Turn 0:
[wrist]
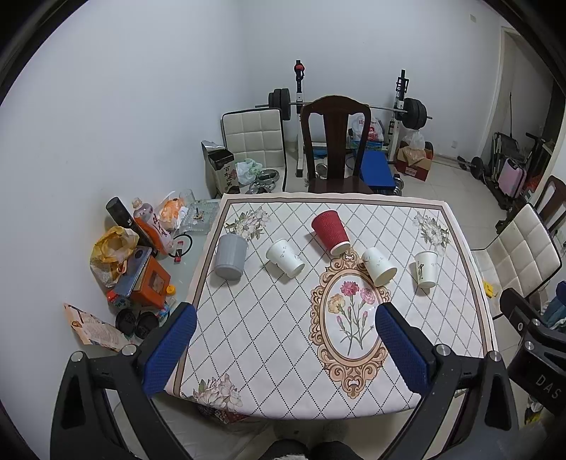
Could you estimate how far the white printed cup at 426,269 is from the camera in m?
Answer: In this image, the depth of the white printed cup at 426,269 is roughly 0.493 meters.
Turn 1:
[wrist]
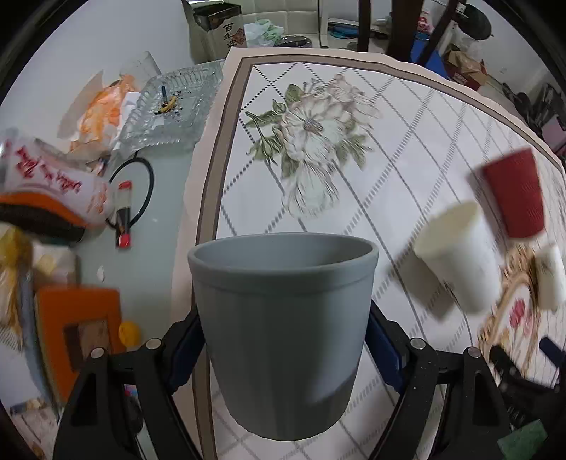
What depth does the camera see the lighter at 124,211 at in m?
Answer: Along the camera's viewing axis, the lighter at 124,211 is 0.206 meters out.
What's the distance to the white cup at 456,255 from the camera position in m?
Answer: The range from the camera to the white cup at 456,255 is 0.122 meters.
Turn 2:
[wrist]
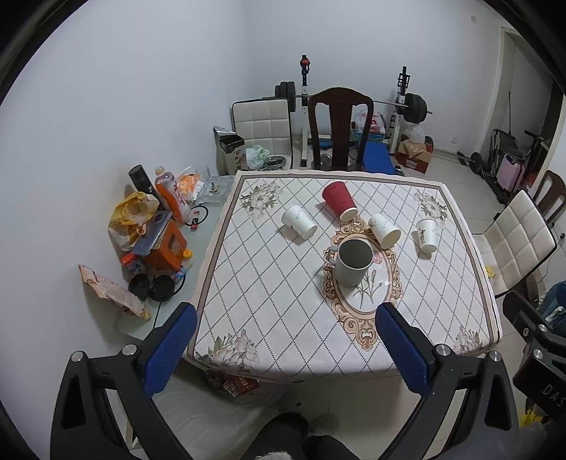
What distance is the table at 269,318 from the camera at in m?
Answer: Seen from the camera, the table at 269,318 lies at a depth of 0.495 meters.
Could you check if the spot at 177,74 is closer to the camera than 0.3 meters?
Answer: No.
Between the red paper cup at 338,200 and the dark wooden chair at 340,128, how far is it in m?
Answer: distance from the dark wooden chair at 340,128 to the red paper cup at 338,200 is roughly 0.861 meters
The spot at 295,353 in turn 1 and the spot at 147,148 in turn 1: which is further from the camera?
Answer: Between the spot at 295,353 in turn 1 and the spot at 147,148 in turn 1, the greater distance from the camera belongs to the spot at 147,148 in turn 1.
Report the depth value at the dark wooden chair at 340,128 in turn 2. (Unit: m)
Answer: The depth of the dark wooden chair at 340,128 in turn 2 is 1.225 meters.
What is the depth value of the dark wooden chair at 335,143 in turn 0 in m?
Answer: The picture puts the dark wooden chair at 335,143 in turn 0 at a depth of 1.204 meters.
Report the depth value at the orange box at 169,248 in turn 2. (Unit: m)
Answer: The picture puts the orange box at 169,248 in turn 2 at a depth of 0.556 meters.
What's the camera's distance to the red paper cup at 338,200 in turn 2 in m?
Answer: From where the picture was taken, the red paper cup at 338,200 in turn 2 is about 0.636 meters away.
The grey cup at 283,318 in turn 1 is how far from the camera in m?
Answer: The grey cup at 283,318 in turn 1 sits 0.067 meters from the camera.
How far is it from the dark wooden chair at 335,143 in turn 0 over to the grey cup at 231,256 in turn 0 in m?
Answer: The 3D distance between the dark wooden chair at 335,143 in turn 0 and the grey cup at 231,256 in turn 0 comes to 1.011 meters.
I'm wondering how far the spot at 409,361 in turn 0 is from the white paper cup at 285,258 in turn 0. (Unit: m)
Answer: distance from the white paper cup at 285,258 in turn 0 to the spot at 409,361 in turn 0 is roughly 0.483 meters
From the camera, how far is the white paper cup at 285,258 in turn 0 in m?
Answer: In camera coordinates, the white paper cup at 285,258 in turn 0 has a depth of 0.553 meters.
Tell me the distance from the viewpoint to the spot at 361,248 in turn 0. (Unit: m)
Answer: The distance between the lens and the spot at 361,248 in turn 0 is 0.618 meters.
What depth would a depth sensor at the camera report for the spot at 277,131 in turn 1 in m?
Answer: The distance between the lens and the spot at 277,131 in turn 1 is 0.209 meters.
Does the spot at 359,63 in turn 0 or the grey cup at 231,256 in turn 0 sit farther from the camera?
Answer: For the spot at 359,63 in turn 0 versus the grey cup at 231,256 in turn 0, the deeper object is the spot at 359,63 in turn 0.
